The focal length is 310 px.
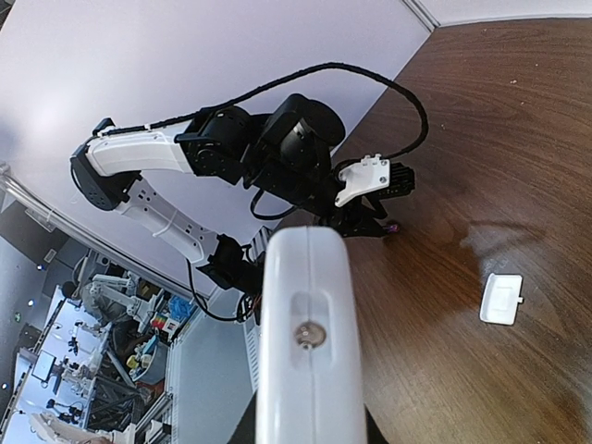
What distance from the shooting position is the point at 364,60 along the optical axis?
0.703 m

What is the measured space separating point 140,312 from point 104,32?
1.193 metres

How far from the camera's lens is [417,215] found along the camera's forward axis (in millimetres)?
413

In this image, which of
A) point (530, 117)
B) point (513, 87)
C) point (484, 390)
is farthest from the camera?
point (513, 87)

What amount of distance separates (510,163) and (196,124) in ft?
1.230

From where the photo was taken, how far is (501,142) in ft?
1.123

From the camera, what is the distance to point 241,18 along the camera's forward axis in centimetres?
60.4

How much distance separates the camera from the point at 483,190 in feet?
1.107

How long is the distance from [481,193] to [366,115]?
1.390ft

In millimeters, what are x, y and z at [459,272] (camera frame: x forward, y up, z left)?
(313, -58, -175)

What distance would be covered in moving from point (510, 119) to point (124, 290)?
5.018ft

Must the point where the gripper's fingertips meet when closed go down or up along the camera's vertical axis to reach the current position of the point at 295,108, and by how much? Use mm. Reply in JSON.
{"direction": "up", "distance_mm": 162}

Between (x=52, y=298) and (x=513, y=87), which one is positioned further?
(x=52, y=298)

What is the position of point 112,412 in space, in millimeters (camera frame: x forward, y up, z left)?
(2434, -2000, 1959)

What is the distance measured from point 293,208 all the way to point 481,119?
1.483ft

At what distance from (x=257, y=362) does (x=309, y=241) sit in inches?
20.76

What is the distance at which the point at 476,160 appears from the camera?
36.7 cm

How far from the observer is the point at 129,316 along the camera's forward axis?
3014mm

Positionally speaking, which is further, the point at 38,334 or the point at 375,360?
the point at 38,334

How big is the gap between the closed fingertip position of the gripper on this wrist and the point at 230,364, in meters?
0.575

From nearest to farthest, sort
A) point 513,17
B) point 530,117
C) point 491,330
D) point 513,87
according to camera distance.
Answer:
point 491,330
point 530,117
point 513,87
point 513,17

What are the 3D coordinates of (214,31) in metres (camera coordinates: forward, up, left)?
(0.604, 0.425, 0.195)

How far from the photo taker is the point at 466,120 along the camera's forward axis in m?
0.418

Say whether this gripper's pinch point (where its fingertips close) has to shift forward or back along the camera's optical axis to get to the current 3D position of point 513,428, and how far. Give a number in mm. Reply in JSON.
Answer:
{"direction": "back", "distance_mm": 43}

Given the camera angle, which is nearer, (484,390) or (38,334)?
(484,390)

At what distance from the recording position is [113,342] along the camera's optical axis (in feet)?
9.507

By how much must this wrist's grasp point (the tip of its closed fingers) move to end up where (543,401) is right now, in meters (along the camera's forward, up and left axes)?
(0.079, -0.093, -0.196)
